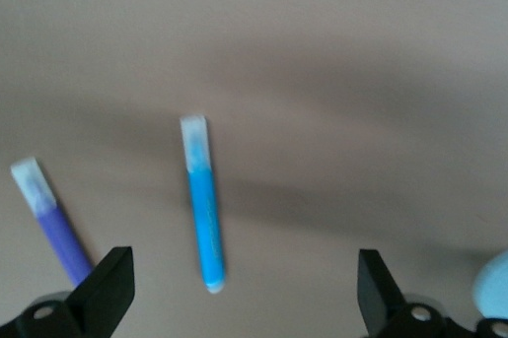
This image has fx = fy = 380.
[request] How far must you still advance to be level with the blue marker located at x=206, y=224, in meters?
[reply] 0.098
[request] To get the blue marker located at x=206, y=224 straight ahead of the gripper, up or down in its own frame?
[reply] down
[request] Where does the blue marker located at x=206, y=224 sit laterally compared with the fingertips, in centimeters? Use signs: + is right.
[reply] -3.6
